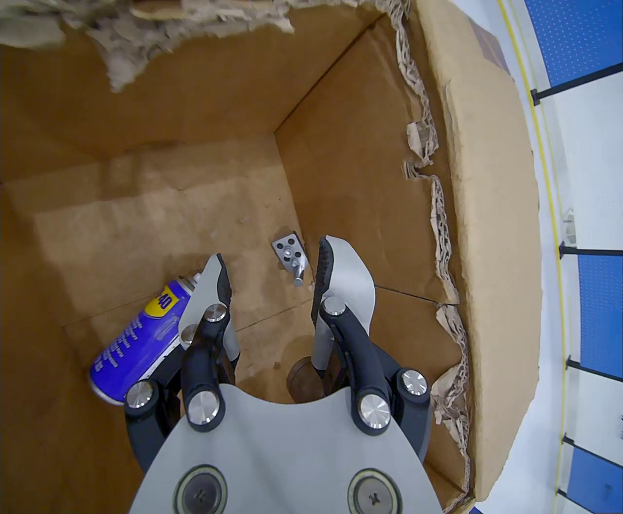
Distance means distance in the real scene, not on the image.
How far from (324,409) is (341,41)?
15.9cm

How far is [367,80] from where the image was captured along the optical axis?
12.1cm

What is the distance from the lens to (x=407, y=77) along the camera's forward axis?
10.4 cm

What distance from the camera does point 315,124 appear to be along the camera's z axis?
0.169 meters

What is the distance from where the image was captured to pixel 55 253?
0.543 feet

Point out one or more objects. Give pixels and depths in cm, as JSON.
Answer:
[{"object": "small metal bracket", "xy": [291, 252], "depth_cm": 22.6}, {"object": "box walls", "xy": [339, 145], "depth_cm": 15.5}, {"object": "blue spray can", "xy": [136, 335], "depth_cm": 16.0}]

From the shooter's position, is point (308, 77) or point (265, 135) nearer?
point (308, 77)

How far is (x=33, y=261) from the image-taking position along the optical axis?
15.7cm

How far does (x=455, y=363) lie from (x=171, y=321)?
0.183 m

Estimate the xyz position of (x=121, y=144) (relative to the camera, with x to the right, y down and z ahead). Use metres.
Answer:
(-0.119, -0.072, 0.157)

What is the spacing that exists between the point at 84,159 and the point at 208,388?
0.616 feet

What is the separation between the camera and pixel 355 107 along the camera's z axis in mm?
134

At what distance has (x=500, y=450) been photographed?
0.487 ft

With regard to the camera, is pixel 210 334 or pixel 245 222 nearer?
pixel 210 334

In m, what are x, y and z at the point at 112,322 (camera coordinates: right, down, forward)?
(-0.147, 0.058, 0.186)

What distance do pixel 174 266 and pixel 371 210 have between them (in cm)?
16.5

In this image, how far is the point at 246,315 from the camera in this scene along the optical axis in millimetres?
230

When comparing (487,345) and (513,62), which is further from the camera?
(513,62)
